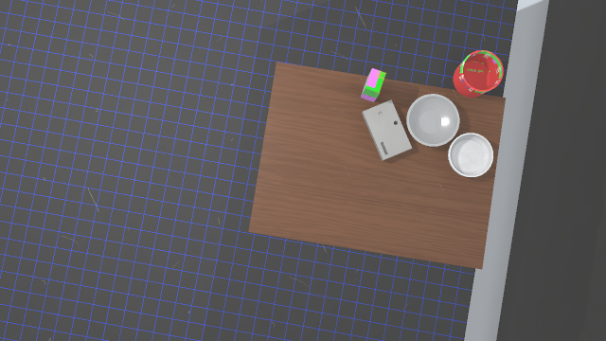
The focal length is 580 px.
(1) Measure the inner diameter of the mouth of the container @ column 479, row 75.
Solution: About 2.3 inches.
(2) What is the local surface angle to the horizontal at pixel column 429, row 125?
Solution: About 0 degrees.
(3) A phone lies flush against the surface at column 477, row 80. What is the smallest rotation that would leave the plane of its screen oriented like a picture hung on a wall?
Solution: About 90 degrees.
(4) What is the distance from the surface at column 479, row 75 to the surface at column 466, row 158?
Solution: About 5.4 inches.
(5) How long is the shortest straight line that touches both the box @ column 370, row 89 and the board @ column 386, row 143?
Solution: About 0.3 inches.
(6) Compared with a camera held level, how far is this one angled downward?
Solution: About 86 degrees.
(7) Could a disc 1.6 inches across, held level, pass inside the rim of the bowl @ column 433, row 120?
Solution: Yes.
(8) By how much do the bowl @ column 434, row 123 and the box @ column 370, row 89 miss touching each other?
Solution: About 2.1 inches.
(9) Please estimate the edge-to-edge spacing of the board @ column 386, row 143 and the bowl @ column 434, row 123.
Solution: About 0.2 inches.
